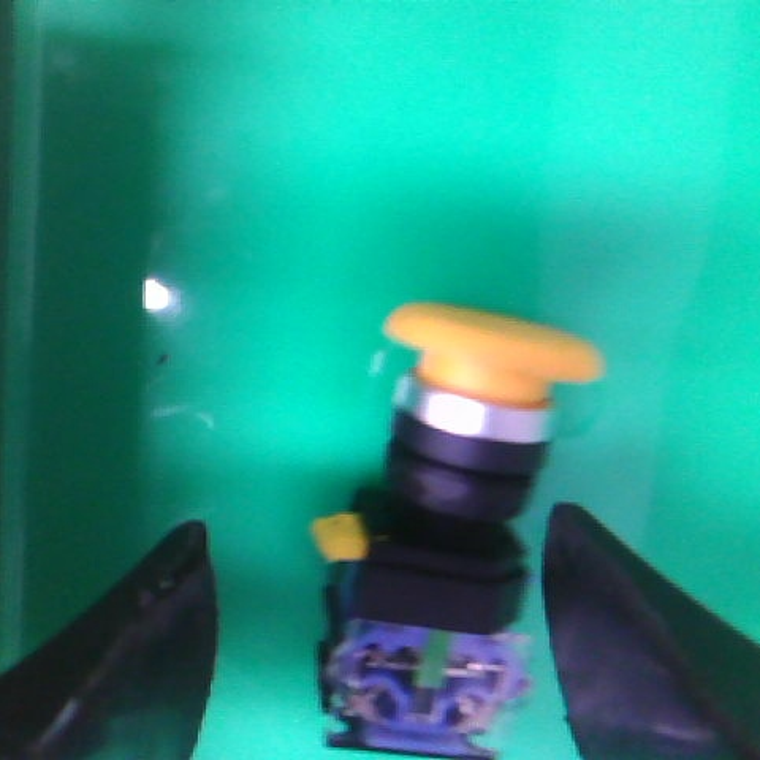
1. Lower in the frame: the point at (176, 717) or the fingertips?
The point at (176, 717)
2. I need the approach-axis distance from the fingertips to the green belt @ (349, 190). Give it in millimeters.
35 mm
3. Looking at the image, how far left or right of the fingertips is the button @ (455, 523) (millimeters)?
10 mm right
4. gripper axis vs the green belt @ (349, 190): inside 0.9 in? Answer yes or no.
No
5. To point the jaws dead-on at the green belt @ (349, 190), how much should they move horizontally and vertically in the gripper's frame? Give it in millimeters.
6 mm left, 52 mm up
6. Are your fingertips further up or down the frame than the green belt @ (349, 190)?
Down
